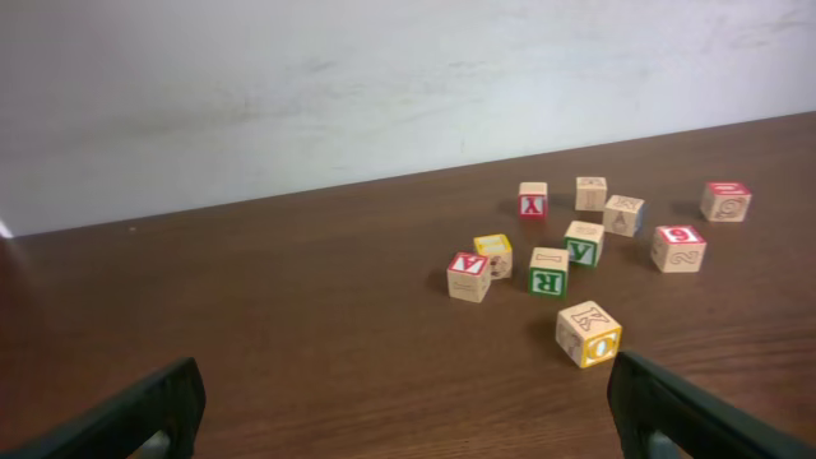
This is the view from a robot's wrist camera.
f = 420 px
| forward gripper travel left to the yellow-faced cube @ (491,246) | 27 centimeters |
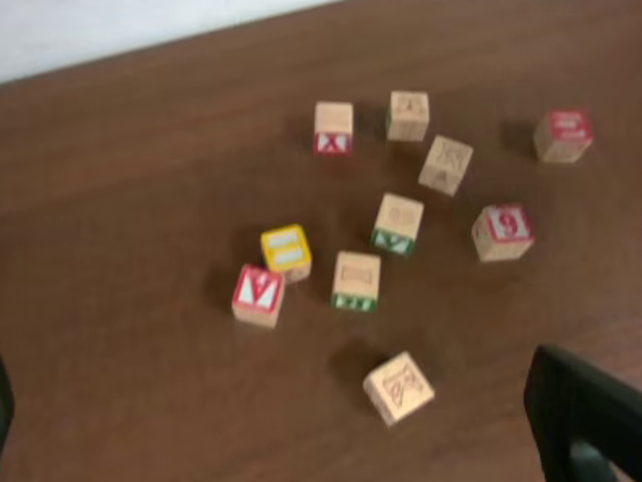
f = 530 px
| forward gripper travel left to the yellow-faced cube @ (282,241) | 26 centimeters |
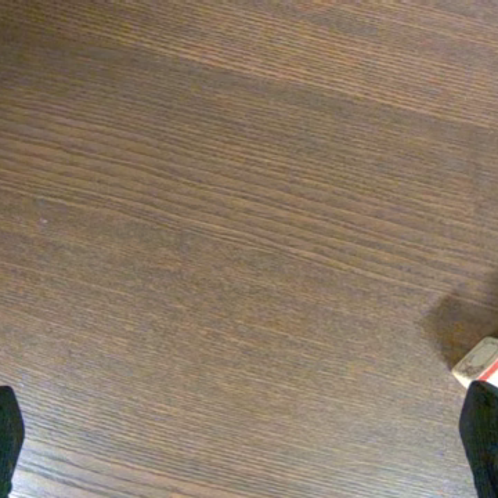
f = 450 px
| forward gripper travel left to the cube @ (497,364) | 11 centimeters |
